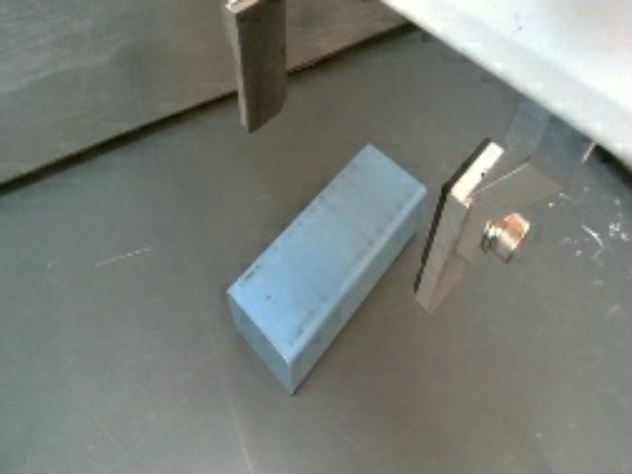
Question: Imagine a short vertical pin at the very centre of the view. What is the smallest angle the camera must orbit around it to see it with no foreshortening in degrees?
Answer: 50°.

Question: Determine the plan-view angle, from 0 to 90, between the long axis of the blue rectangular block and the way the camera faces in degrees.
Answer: 43°.

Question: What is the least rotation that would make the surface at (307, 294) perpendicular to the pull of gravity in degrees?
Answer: 1°.

